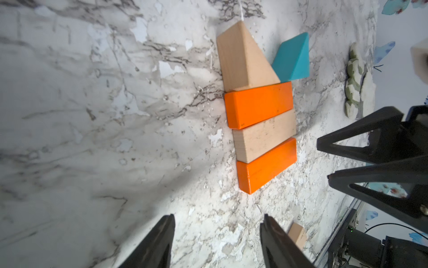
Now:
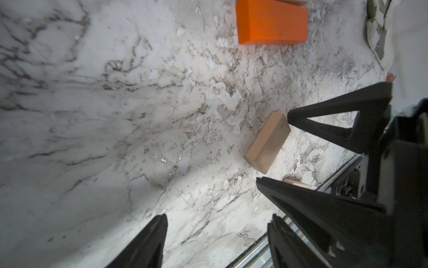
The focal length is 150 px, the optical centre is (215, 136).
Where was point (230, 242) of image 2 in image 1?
out of view
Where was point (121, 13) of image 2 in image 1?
[148, 227]
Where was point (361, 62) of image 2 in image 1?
hidden
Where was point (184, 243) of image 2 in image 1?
out of view
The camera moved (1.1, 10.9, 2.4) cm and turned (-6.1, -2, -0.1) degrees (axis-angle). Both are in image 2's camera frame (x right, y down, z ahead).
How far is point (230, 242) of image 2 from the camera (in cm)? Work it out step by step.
In image 1: out of view, so can't triangulate
Estimated depth ≈ 16.8 cm
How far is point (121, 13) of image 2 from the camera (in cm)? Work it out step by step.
In image 1: (148, 227)
Lens distortion: small, but non-square pixels can throw off triangulation
Estimated depth ≈ 8.3 cm
